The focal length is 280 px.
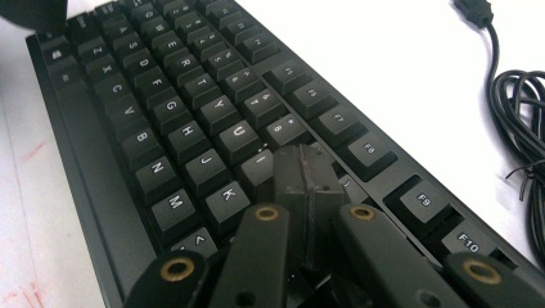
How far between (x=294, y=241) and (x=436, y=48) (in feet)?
0.569

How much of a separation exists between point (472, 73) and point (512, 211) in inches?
3.47

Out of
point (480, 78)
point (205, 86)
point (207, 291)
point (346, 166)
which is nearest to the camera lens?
point (207, 291)

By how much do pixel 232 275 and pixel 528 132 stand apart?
6.22 inches

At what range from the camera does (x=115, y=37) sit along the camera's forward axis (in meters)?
0.166

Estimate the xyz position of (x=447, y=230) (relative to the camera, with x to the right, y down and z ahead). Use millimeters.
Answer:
(62, 27, 98)

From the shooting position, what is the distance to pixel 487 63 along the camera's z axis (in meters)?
0.173

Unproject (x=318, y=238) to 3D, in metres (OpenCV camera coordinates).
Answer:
(0.012, 0.023, 0.075)

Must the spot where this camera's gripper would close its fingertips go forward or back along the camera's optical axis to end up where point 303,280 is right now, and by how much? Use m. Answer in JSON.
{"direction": "back", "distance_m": 0.034}

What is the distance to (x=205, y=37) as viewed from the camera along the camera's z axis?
160mm

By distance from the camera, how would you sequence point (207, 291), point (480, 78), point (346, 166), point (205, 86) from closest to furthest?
1. point (207, 291)
2. point (346, 166)
3. point (205, 86)
4. point (480, 78)

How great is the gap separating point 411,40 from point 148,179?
18.3 centimetres

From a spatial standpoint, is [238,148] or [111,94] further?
[111,94]

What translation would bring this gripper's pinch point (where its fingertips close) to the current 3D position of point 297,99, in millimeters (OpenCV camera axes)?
(3, -32, 20)

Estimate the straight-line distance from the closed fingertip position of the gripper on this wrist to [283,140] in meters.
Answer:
0.015

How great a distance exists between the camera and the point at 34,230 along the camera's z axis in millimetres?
126

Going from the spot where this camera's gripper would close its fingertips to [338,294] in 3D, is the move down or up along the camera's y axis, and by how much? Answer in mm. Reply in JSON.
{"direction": "down", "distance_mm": 31}

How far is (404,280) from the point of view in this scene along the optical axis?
0.161ft

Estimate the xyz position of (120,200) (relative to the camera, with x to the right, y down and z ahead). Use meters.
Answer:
(-0.062, 0.019, 0.113)

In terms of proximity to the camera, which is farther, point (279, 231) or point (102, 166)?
point (102, 166)

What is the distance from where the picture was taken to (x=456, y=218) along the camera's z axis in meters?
0.101

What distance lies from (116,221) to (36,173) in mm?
70

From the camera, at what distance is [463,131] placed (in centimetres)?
14.7

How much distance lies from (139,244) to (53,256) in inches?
1.97

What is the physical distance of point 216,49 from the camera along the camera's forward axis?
0.156 meters

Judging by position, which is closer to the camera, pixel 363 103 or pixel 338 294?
pixel 338 294

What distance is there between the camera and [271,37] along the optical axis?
16.0cm
